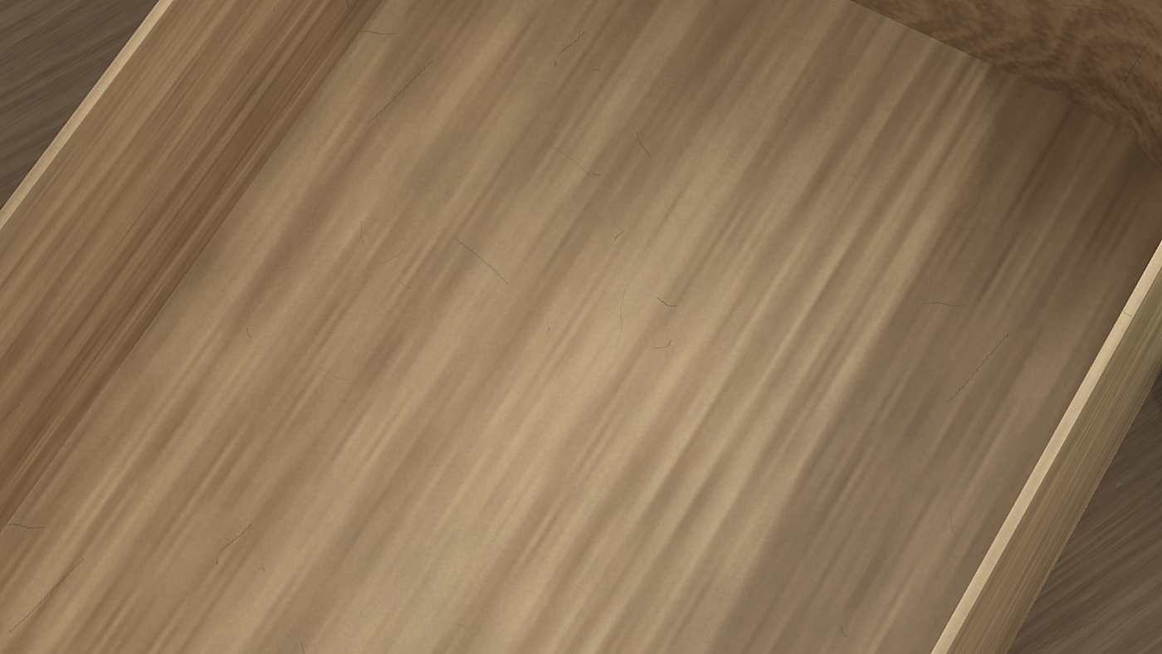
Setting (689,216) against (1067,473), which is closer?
(1067,473)

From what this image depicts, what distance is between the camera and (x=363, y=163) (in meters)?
0.715

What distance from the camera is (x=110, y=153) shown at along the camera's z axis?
63.9 centimetres

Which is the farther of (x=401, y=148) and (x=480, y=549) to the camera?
(x=401, y=148)

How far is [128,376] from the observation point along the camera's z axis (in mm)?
690

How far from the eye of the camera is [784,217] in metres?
0.711

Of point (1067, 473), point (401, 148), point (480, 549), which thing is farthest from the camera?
point (401, 148)

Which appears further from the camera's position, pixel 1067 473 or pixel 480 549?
pixel 480 549

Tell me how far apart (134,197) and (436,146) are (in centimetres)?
7.9

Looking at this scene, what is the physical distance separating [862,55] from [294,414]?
0.139m

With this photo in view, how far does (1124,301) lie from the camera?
0.702 m

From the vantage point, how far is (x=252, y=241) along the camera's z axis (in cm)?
70.5

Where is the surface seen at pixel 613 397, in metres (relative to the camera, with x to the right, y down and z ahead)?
(0.006, 0.013, 0.690)

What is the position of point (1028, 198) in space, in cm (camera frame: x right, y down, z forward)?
(8.8, -2.5, 71.4)

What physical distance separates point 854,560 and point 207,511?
12.1cm

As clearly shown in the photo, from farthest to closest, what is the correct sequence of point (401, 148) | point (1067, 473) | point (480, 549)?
point (401, 148) → point (480, 549) → point (1067, 473)

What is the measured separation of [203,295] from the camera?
699mm

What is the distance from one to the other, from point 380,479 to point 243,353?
0.038m

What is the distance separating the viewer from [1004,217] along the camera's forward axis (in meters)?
0.712

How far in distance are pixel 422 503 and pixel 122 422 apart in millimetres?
59

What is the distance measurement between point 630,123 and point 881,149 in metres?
0.050

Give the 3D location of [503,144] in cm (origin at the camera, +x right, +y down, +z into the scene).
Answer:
(-1.5, -3.6, 71.8)

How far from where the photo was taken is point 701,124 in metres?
0.721
